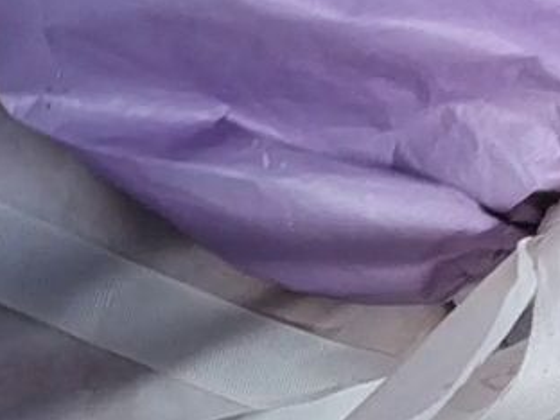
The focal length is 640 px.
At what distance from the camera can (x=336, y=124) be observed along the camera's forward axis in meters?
0.144

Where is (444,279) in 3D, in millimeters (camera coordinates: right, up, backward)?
(44, -18, -165)

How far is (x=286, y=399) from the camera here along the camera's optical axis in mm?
170

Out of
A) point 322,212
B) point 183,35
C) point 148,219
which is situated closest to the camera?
point 183,35

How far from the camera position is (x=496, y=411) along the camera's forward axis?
13.1 cm

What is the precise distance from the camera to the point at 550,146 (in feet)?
0.512

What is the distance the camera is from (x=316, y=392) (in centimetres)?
17.3

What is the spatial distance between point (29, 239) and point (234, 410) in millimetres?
70

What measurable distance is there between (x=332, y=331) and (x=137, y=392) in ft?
0.196

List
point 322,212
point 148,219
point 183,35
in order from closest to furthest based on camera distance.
point 183,35 < point 322,212 < point 148,219

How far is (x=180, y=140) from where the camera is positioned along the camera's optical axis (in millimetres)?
135

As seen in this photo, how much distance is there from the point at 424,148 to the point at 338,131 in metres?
0.023

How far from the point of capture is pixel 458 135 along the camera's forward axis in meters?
0.151

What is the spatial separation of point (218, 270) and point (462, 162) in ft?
0.233

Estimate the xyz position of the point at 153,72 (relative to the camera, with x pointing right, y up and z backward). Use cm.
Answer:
(-2.6, 2.8, -12.7)

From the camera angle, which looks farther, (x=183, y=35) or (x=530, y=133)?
(x=530, y=133)

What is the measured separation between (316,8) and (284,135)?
1.23 inches

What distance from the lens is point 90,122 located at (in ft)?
0.424

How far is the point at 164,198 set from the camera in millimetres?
141

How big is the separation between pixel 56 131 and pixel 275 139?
4.8cm

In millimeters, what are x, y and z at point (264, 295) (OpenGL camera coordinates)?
(-4, -24, -176)

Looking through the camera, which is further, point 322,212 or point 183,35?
point 322,212

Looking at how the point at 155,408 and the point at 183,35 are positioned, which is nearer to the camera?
the point at 183,35
